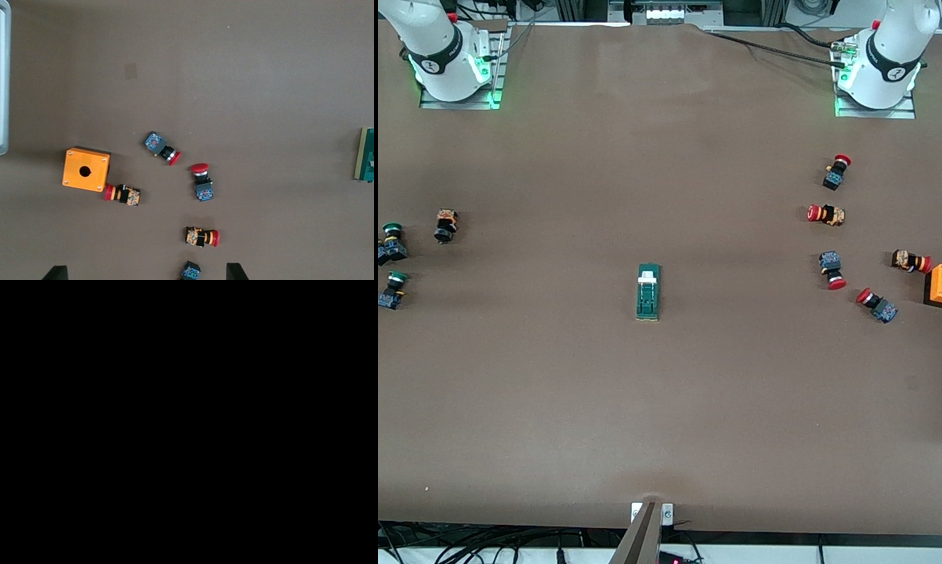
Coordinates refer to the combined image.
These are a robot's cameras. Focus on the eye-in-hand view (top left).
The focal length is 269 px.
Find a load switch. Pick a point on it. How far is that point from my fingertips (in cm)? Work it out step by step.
Where the fingertips would meet: pixel (149, 269), depth: about 16.4 cm
Load switch: pixel (372, 154), depth: about 59.1 cm
Ahead = object depth - fingertip depth = 59.1 - 16.4 = 42.7 cm
Right of the fingertips: about 47.1 cm
Down from the fingertips: about -9.6 cm
Distance = sqrt(ahead^2 + right^2 + down^2) = sqrt(42.7^2 + 47.1^2 + (-9.6)^2) = 64.3 cm
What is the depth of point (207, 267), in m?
0.65
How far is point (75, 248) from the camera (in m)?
0.61
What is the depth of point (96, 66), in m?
0.53
